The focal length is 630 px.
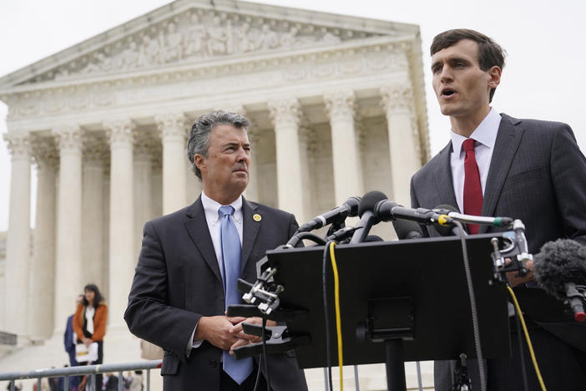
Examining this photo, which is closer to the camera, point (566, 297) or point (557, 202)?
point (566, 297)

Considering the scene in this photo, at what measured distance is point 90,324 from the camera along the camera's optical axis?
1526 cm

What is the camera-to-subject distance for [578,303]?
2.63 m

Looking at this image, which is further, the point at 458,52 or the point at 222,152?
the point at 222,152

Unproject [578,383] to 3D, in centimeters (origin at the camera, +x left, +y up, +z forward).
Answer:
(-157, -103, 345)

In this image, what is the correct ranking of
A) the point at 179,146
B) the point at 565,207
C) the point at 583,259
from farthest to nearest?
1. the point at 179,146
2. the point at 565,207
3. the point at 583,259

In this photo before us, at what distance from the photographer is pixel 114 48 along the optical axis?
36031 mm

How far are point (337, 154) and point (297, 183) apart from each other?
2.51 metres

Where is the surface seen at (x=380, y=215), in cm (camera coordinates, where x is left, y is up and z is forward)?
(-44, -10, 316)

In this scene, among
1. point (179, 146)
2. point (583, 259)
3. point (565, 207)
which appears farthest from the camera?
point (179, 146)

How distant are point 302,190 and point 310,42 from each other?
7898 millimetres

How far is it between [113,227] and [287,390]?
30090mm

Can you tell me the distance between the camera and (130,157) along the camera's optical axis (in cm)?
3412

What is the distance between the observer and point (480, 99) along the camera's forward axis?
4.11m

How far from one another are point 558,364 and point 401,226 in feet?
3.90

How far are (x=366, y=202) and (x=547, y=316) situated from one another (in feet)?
3.70

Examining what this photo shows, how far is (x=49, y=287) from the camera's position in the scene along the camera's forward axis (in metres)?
36.0

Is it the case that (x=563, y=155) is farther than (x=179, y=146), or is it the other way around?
(x=179, y=146)

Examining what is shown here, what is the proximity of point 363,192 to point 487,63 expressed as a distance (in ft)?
99.8

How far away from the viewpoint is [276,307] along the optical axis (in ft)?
9.48

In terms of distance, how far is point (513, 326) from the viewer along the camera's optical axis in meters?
3.43

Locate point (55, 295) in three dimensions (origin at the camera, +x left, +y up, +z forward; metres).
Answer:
(13.32, -5.59, 35.25)

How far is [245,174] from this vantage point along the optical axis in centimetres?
499
